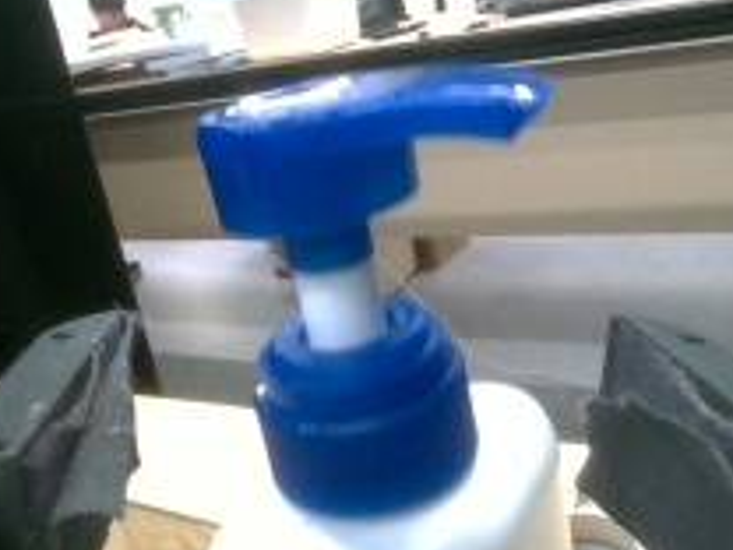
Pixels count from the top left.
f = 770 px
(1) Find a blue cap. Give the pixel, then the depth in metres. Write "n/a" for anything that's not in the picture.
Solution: 364,407, 0.11 metres
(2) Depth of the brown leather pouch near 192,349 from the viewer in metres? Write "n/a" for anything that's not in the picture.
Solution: n/a
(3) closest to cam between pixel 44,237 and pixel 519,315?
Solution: Pixel 44,237
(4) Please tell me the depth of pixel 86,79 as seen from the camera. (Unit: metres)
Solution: 1.90 metres
